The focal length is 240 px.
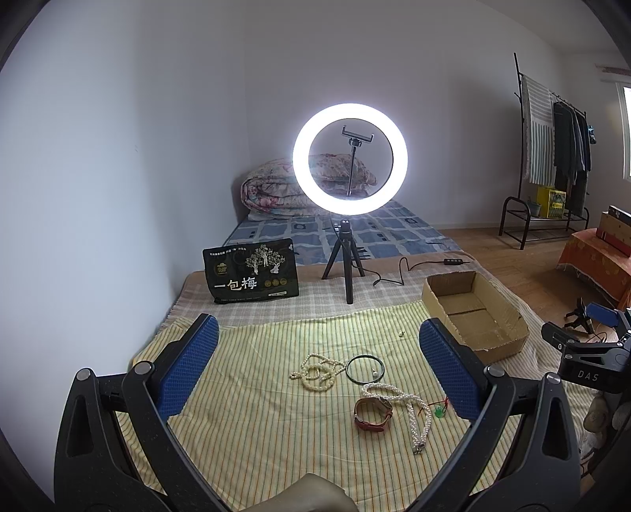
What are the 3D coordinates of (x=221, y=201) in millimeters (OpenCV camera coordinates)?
(-450, -221, 1071)

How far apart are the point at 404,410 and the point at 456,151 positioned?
6.586ft

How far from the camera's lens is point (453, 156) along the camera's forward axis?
1.686 meters

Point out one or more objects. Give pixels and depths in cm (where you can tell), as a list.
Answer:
- cream bead necklace [318,372]
- white pearl strand [414,414]
- tiny earring [401,334]: 46.3 cm
- tripod [349,252]: 60.2 cm
- dark bangle [365,369]
- black snack bag [251,272]: 59.6 cm

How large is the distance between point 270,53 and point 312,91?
46.5cm

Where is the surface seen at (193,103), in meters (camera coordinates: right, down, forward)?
(-0.463, -0.547, 0.710)

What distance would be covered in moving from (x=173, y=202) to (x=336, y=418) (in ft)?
2.274

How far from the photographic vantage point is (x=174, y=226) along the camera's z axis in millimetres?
638

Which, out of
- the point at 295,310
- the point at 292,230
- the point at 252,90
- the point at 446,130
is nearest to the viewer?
the point at 295,310

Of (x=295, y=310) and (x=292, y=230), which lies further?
(x=292, y=230)

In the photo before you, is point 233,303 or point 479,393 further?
point 233,303

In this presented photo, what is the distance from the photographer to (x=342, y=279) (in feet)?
2.260

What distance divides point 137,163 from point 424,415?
2.551ft

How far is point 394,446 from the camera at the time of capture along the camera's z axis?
246 millimetres

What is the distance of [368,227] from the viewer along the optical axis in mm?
1142

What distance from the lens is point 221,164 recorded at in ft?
3.553

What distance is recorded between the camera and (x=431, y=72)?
1.395 metres

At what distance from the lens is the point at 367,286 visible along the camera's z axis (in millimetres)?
649
